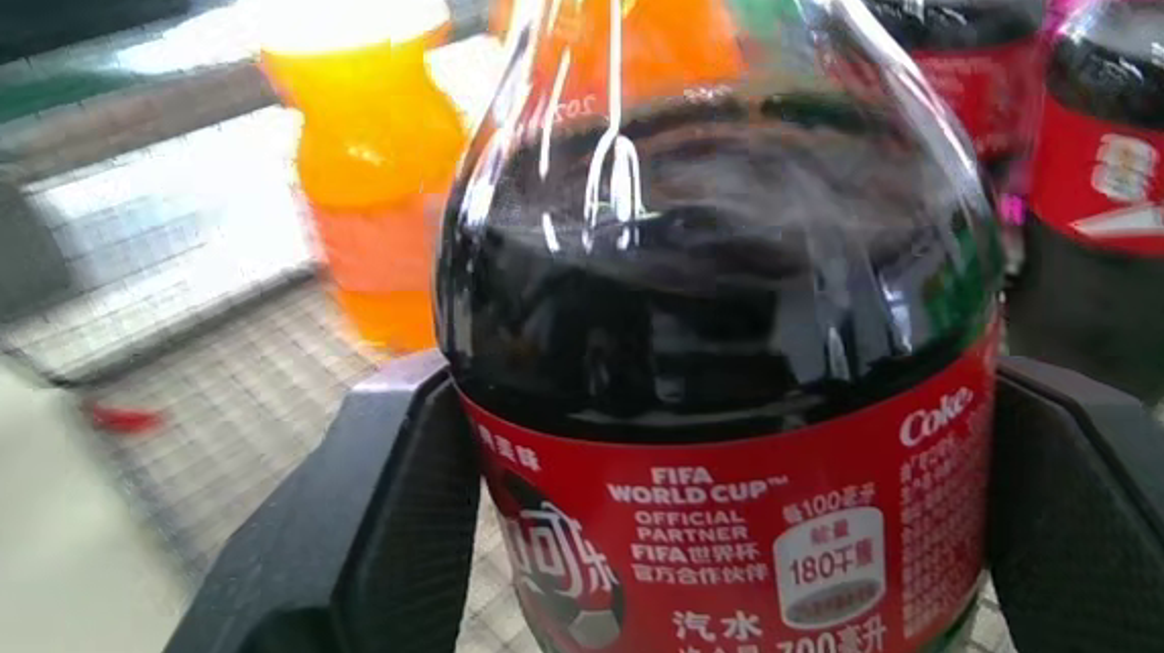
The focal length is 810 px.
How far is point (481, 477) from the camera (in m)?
0.087
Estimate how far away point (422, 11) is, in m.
0.247
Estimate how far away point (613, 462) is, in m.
0.066
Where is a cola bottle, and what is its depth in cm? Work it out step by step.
Position in the image: (739, 576)
Edge pixels: (438, 323), (998, 323)
Size in the image = 998 - 438 = 560 px
Real size ≈ 5.2 cm
Depth = focal length × real size / size in the image = 810 × 5.2 / 560 = 7.5 cm
